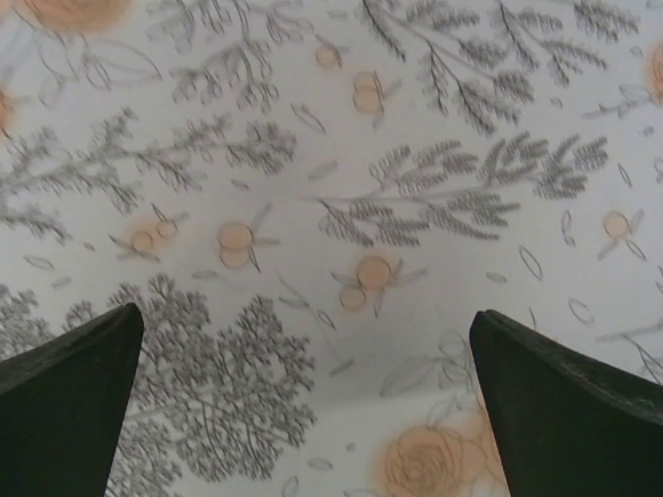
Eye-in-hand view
the point at column 320, row 341 distance from lens ... 174 mm
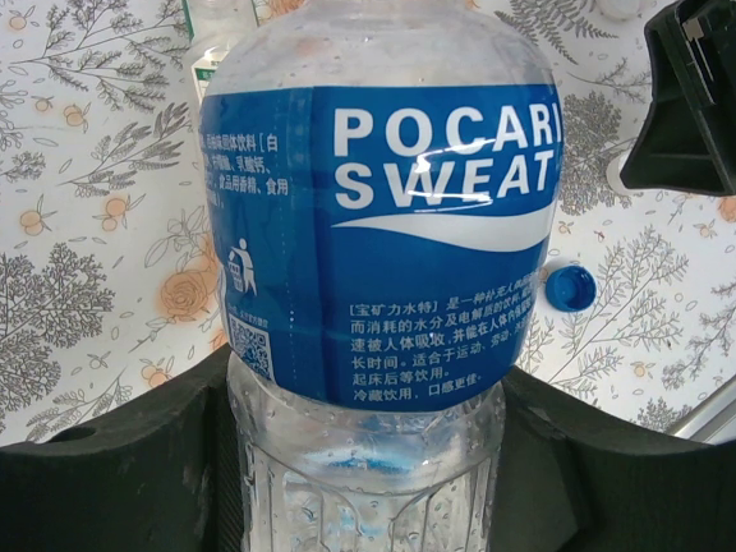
the point at column 187, row 196 distance from lens ... 306 mm
